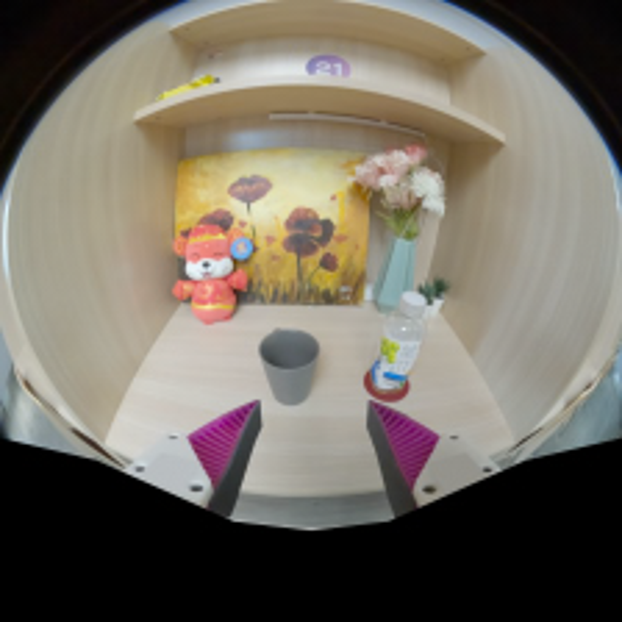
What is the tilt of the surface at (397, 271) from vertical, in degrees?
roughly 5 degrees
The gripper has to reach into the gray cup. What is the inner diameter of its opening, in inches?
roughly 3.3 inches
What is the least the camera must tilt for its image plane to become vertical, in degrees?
roughly 33 degrees
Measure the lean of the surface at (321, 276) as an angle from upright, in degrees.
roughly 11 degrees
